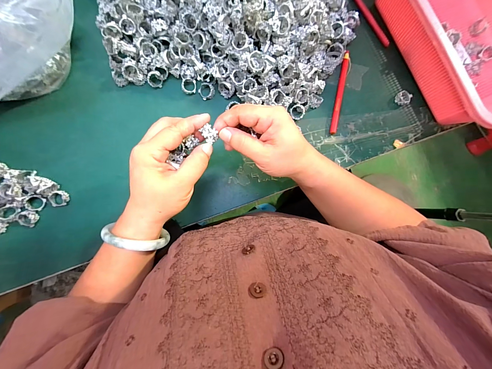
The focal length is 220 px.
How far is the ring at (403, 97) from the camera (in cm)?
36.7
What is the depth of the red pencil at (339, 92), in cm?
36.0
